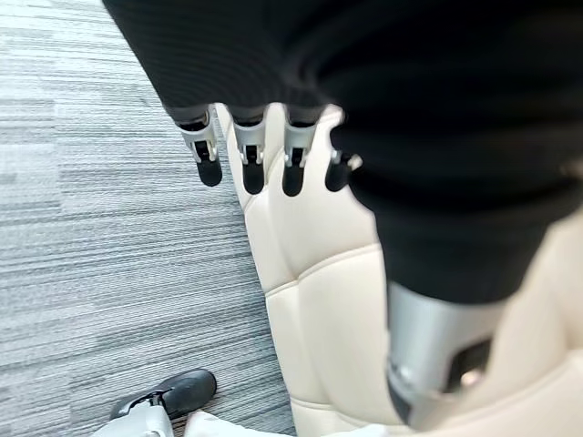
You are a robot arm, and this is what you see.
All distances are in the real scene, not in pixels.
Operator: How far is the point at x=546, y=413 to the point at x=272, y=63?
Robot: About 37.7 cm.
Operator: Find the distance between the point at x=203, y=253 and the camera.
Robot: About 61.9 cm.
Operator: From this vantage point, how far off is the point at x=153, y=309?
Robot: About 55.6 cm.
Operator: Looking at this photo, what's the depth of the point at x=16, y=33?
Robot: About 64.8 cm.
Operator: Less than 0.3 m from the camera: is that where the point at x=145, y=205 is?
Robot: Nope.
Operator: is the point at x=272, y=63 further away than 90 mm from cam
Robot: Nope.
